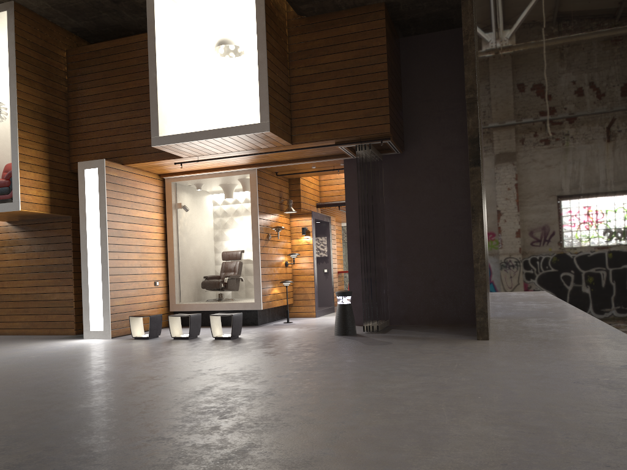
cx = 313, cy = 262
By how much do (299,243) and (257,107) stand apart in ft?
10.6

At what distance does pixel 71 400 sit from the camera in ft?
15.1

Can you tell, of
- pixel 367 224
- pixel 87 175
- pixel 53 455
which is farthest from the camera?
pixel 87 175

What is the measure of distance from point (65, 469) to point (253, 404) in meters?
1.55

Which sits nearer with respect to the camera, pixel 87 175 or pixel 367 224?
pixel 367 224

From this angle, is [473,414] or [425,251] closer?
[473,414]

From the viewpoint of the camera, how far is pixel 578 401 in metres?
3.90

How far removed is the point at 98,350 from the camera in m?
7.75

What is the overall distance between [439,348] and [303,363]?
1.81m

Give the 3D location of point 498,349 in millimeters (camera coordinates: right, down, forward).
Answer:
(2184, 1034, 6395)

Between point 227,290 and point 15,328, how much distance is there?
4.14 metres

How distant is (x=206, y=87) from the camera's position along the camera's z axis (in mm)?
9942

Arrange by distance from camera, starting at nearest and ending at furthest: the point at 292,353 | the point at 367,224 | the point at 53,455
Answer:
1. the point at 53,455
2. the point at 292,353
3. the point at 367,224

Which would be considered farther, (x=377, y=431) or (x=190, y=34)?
(x=190, y=34)

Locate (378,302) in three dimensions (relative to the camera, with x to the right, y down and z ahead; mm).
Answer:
(1024, 643, 8595)

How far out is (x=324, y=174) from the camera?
11511mm

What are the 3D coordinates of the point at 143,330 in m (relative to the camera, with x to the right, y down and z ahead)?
(-2.92, 1.17, 9.33)

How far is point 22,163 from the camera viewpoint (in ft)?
29.9

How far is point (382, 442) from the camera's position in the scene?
3.16m

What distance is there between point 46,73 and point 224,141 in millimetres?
3957

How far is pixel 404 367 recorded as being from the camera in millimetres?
5509

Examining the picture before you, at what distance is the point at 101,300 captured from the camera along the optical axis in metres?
9.30

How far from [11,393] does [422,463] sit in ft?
13.2
